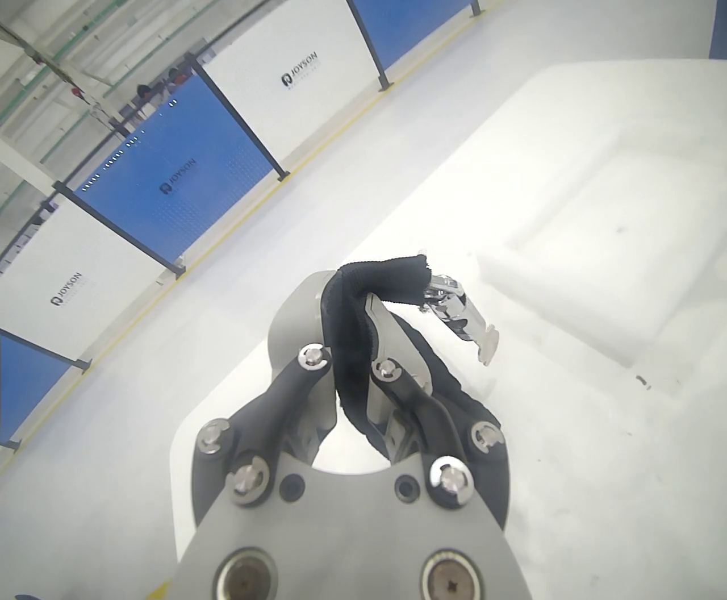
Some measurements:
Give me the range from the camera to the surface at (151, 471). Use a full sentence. The range from the camera to the surface at (151, 471) is 1.36 meters.
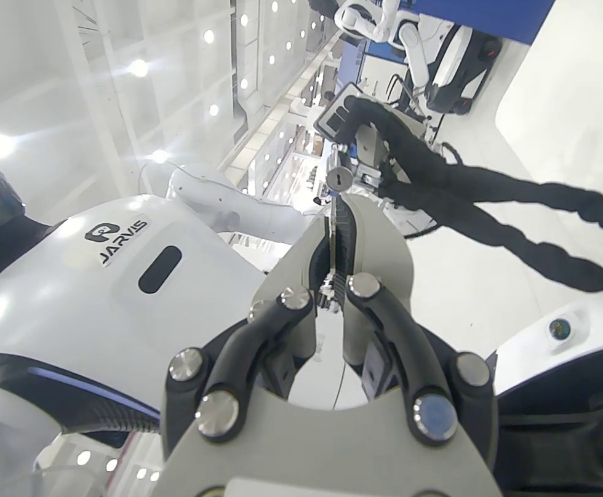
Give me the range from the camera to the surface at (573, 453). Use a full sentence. The range from the camera to the surface at (573, 453) is 0.55 meters.
